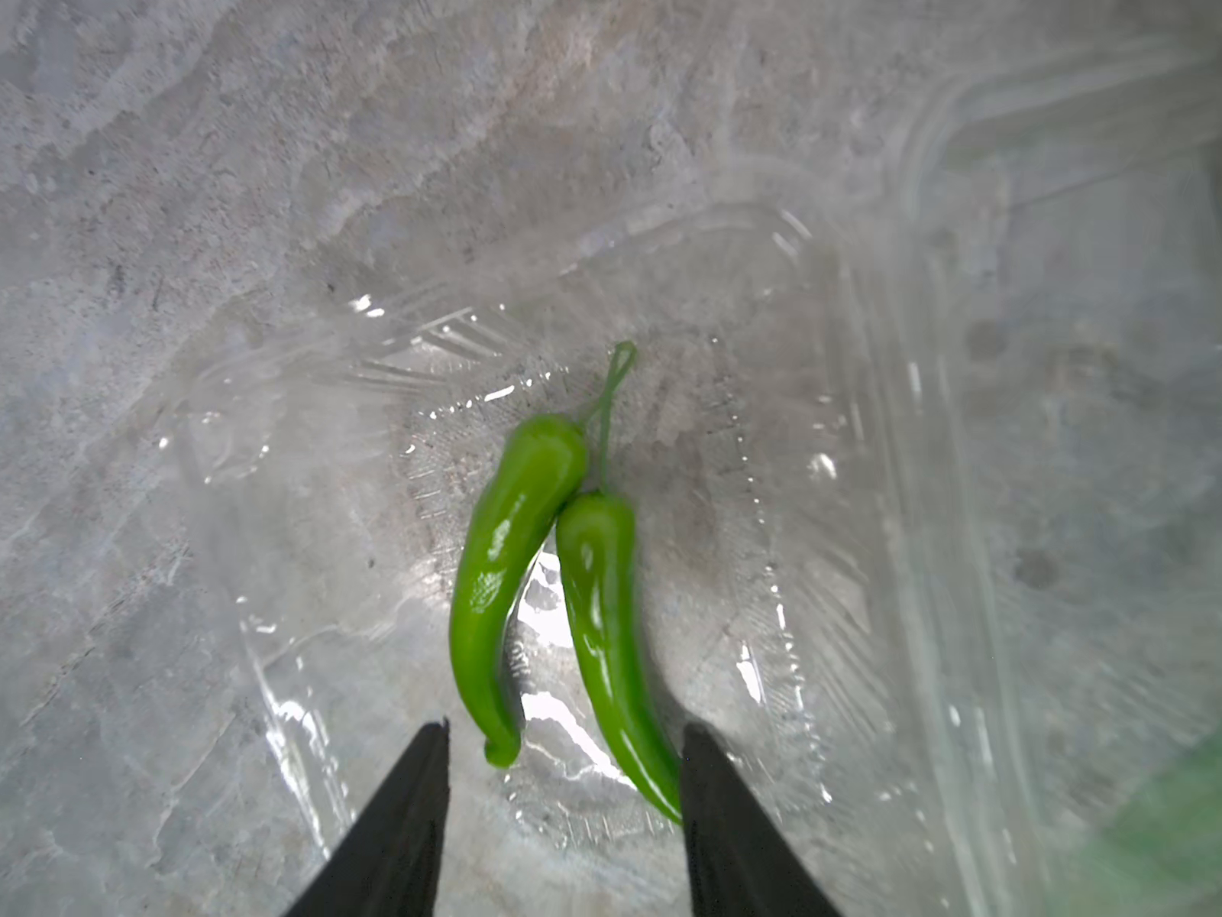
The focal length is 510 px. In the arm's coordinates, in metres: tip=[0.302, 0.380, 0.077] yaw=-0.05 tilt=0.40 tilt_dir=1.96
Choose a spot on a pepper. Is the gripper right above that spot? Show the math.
Pepper: pixel (546, 453)
Where the gripper would land: (608, 647)
Offset right in the picture: about -0.015 m
Offset up in the picture: about 0.048 m
Picture right, in the arm's axes = (cos(yaw), sin(yaw)) = (cos(-0.05), sin(-0.05)) = (0.999, -0.050)
Picture up, in the arm's axes = (-sin(yaw), cos(yaw)) = (0.050, 0.999)
Move = offset right * picture right + offset up * picture up = -0.015 * (0.999, -0.050) + 0.048 * (0.050, 0.999) = (-0.013, 0.049) m
New position = tip + move = (0.302, 0.380) + (-0.013, 0.049) = (0.289, 0.429) m
Length of the move = sqrt((-0.013)^2 + 0.049^2) = 0.051 m
Lined up (within 0.02 m)? 0.051 >= 0.02, so no
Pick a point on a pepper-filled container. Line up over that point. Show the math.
Pepper-filled container: pixel (974, 444)
Where the gripper would land: (608, 647)
Offset right in the picture: about 0.093 m
Offset up in the picture: about 0.051 m
Picture right, in the arm's axes = (cos(yaw), sin(yaw)) = (cos(-0.05), sin(-0.05)) = (0.999, -0.050)
Picture up, in the arm's axes = (-sin(yaw), cos(yaw)) = (0.050, 0.999)
Move = offset right * picture right + offset up * picture up = 0.093 * (0.999, -0.050) + 0.051 * (0.050, 0.999) = (0.095, 0.046) m
New position = tip + move = (0.302, 0.380) + (0.095, 0.046) = (0.397, 0.426) m
Length of the move = sqrt(0.095^2 + 0.046^2) = 0.106 m
Lined up already (within 0.02 m)? 0.106 >= 0.02, so no
